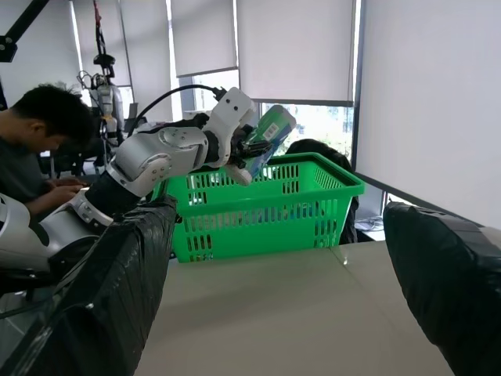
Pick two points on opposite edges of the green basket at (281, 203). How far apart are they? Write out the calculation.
Physical size ≈ 31.9 cm
Edge pixels: (181, 215), (356, 195)
Apparent size = √((356 - 181)² + (215 - 195)²) = 176 px
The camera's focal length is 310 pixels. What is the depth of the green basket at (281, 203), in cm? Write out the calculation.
Distance from the camera = focal length · physical size / apparent size = 310 · 31.9 / 176 = 56.2 cm
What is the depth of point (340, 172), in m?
0.651
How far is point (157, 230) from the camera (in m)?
0.081
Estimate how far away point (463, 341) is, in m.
0.066
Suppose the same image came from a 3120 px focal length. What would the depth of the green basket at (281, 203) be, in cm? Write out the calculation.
Distance from the camera = focal length · physical size / apparent size = 3120 · 31.9 / 176 = 565.5 cm
